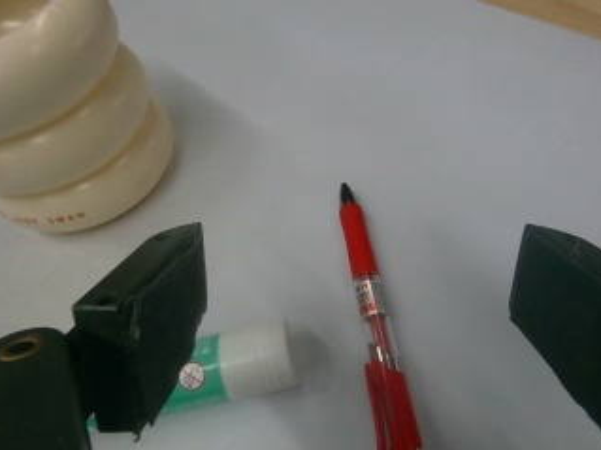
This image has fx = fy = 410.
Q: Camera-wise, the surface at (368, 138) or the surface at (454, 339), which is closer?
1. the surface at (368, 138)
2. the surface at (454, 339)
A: 2. the surface at (454, 339)
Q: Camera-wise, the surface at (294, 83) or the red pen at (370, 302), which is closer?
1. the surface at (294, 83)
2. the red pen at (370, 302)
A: 2. the red pen at (370, 302)
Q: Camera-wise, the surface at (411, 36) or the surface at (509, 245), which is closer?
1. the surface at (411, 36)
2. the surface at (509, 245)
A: 2. the surface at (509, 245)
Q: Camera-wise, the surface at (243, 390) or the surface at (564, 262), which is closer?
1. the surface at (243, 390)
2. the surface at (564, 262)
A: 2. the surface at (564, 262)
